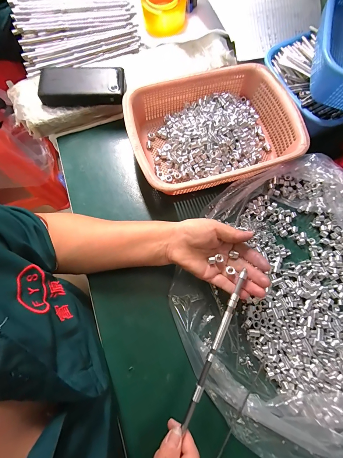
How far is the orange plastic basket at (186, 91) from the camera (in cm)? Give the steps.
Opposite edges: (132, 150), (298, 108)
Real span ≈ 31.1 cm
Apparent span = √((298 - 132)² + (150 - 108)²) = 171 px
Focal length ≈ 220 px
Distance = focal length × real span / apparent span = 220 × 31.1 / 171 = 40.0 cm
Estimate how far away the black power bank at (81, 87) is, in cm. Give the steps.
Opposite edges: (38, 87), (125, 87)
Real span ≈ 16.5 cm
Apparent span = 125 - 38 = 87 px
Distance = focal length × real span / apparent span = 220 × 16.5 / 87 = 41.7 cm
